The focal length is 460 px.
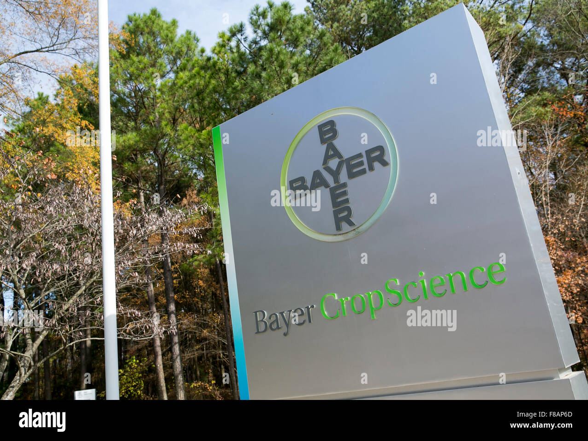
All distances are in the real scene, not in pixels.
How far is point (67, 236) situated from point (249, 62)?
17.8 feet

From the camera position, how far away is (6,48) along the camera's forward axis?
10750 mm

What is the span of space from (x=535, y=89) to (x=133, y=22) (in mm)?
11699

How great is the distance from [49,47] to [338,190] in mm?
9782

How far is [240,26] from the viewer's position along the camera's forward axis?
10.6 m

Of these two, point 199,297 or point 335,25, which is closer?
point 335,25

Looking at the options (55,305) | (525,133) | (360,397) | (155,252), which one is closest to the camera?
(360,397)

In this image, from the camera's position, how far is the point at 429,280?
3.63 meters

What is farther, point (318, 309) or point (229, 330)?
point (229, 330)

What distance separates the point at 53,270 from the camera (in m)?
7.66

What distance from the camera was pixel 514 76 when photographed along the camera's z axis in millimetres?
13080

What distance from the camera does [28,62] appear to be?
10.8 meters

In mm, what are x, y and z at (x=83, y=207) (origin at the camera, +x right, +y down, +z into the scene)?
(-3889, -234, 8576)

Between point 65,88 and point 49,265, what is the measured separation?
657cm

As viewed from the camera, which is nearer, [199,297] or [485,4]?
[485,4]

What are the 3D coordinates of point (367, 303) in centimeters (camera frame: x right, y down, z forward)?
(63, 71, 394)

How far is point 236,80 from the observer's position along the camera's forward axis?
35.0 feet

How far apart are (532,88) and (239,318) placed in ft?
40.1

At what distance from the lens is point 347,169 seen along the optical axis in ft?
13.7

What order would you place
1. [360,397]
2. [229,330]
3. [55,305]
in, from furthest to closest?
[229,330], [55,305], [360,397]

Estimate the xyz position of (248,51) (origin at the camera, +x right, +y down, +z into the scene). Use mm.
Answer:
(-1053, -3887, 10707)

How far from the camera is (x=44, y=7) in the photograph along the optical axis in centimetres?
1082

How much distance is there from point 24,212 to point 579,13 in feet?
44.9
